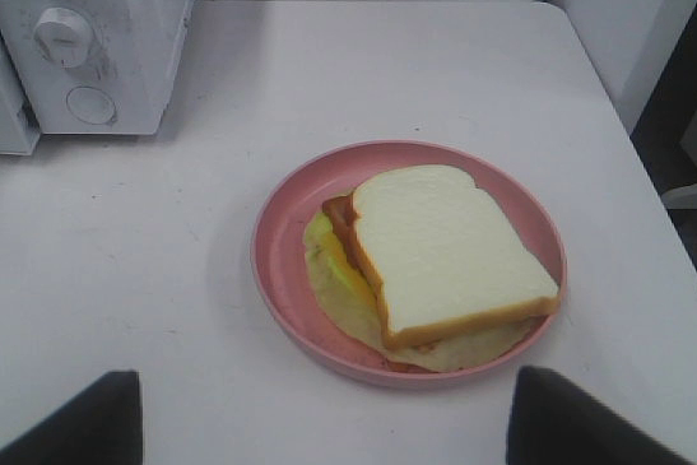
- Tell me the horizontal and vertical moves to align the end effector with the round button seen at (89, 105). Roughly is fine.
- 7 inches left, 0 inches up.
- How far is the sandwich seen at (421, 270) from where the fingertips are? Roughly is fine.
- Approximately 11 inches.
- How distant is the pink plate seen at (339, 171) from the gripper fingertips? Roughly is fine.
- Approximately 15 inches.
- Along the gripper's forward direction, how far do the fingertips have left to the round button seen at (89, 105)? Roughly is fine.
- Approximately 16 inches.
